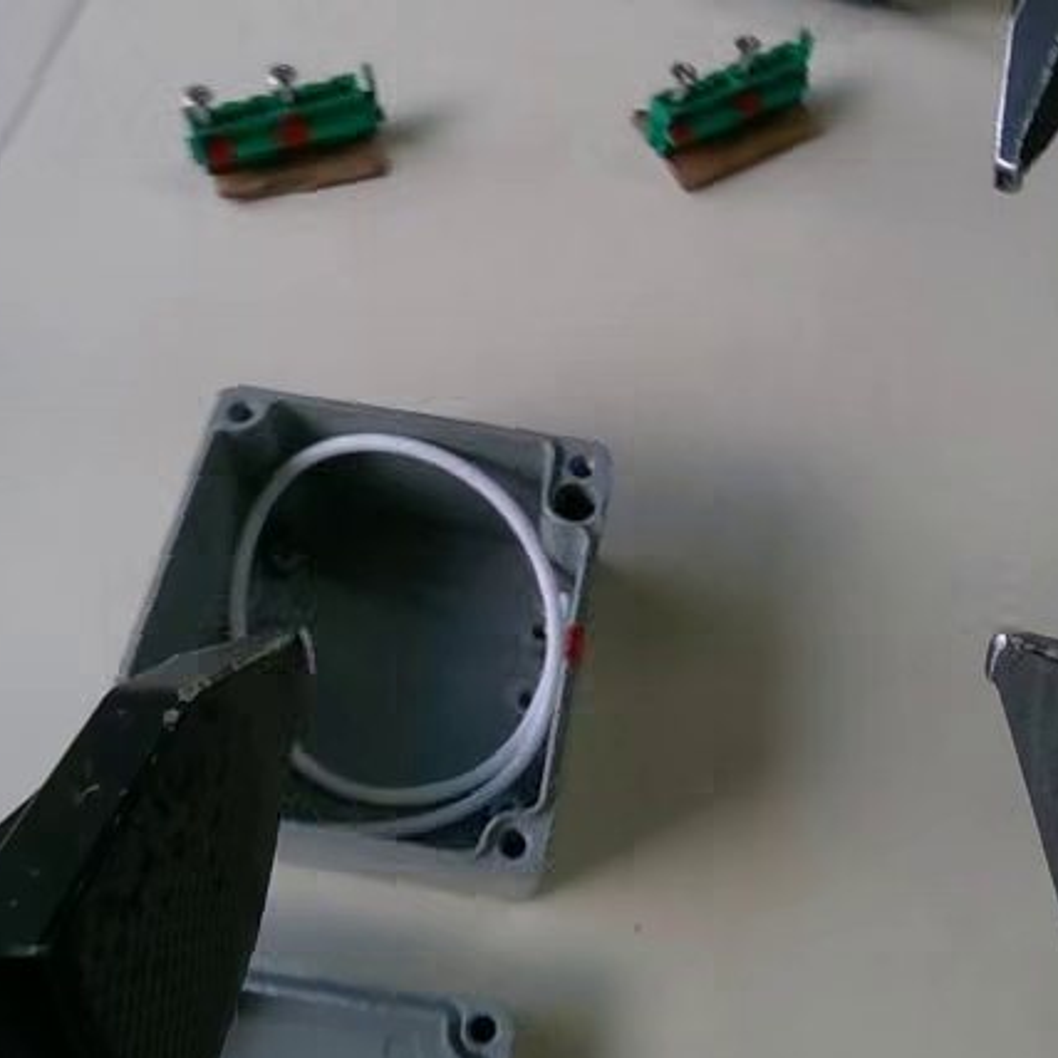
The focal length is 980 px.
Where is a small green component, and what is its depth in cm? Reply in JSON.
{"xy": [761, 85], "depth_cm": 23.9}
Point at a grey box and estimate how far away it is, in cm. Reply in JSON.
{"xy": [402, 576], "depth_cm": 19.1}
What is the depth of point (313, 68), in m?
0.257
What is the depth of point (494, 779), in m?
0.171
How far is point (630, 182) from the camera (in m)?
0.247
